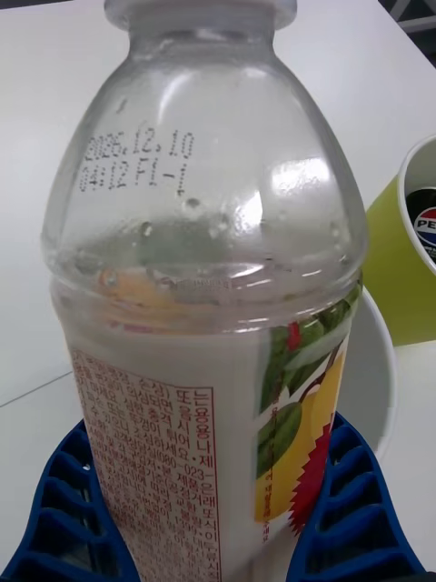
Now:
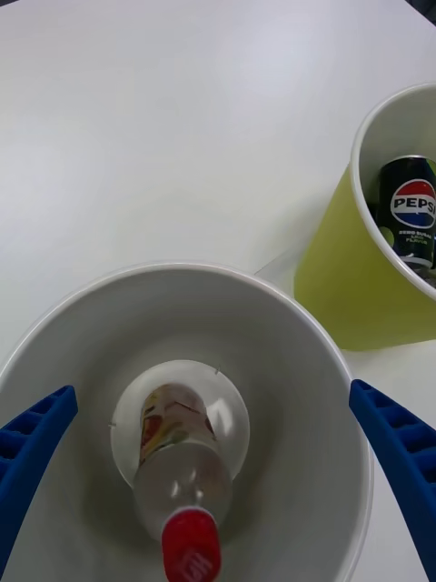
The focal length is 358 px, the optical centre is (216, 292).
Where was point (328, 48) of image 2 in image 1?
[365, 91]
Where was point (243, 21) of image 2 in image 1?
[297, 54]
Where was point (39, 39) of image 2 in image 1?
[118, 34]
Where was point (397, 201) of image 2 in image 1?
[420, 222]
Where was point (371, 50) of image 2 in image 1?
[401, 100]
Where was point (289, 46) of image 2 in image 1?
[333, 83]
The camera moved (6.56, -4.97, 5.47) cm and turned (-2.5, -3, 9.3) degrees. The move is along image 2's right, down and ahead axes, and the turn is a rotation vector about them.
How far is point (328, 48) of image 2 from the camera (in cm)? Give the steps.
Same point in image 1: (365, 91)
Lens distortion: small
Corrected for the turn = (365, 91) rotated by (2.5, 3, -9.3) degrees = (354, 41)
Parallax in x = 354 - 328 = 26 px
Pixels from centre = 354 - 216 = 138 px
Depth = (focal length × move right - pixels from centre × move ahead) / parallax = (358 × 6.56 - 138 × 5.47) / 26 = (2348.48 - 754.86) / 26 = 1593.62 / 26 = 61.3 cm
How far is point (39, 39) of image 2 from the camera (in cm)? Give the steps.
Same point in image 1: (118, 34)
Lens distortion: small
Corrected for the turn = (118, 34) rotated by (2.5, 3, -9.3) degrees = (93, 32)
Parallax in x = 93 - 39 = 54 px
Pixels from centre = 93 - 216 = -123 px
Depth = (focal length × move right - pixels from centre × move ahead) / parallax = (358 × 6.56 - (-123) × 5.47) / 54 = (2348.48 - (-672.81)) / 54 = 3021.29 / 54 = 55.9 cm
